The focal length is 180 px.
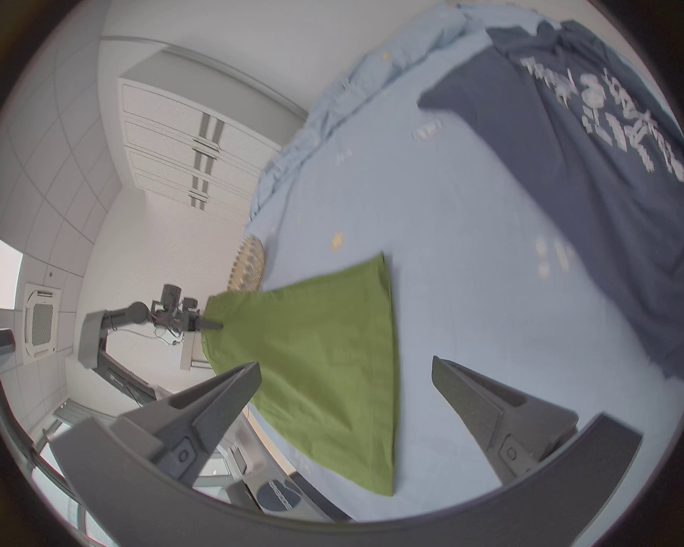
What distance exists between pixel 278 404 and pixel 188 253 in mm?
3145

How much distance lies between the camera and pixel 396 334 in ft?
0.62

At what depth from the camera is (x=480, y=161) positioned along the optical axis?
15.7 cm

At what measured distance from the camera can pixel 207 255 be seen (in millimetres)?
2500

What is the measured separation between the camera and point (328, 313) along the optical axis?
0.27 m

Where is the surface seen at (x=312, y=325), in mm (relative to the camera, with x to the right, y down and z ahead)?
(-44, 80, 281)

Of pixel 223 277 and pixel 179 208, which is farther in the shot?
pixel 223 277

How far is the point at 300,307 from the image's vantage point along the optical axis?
32.3 cm

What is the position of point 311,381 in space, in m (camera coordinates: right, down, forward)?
(-0.044, 0.156, 0.246)

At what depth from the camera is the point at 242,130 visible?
101.6cm

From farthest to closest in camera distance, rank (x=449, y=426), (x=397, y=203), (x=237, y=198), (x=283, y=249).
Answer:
1. (x=237, y=198)
2. (x=283, y=249)
3. (x=397, y=203)
4. (x=449, y=426)

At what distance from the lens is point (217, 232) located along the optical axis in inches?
91.76

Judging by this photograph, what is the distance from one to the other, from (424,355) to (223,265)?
3254 millimetres

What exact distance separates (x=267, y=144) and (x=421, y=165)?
4.609ft

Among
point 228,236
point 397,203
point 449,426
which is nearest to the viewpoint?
point 449,426

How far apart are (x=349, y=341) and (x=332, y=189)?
12.92 inches

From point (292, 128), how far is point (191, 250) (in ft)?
7.72

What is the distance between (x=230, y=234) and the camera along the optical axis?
2.43 m

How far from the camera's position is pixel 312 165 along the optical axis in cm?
57.1

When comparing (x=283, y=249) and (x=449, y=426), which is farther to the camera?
(x=283, y=249)

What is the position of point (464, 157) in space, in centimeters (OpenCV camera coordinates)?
(14.9, -14.2, 17.5)

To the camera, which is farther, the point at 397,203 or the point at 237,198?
the point at 237,198
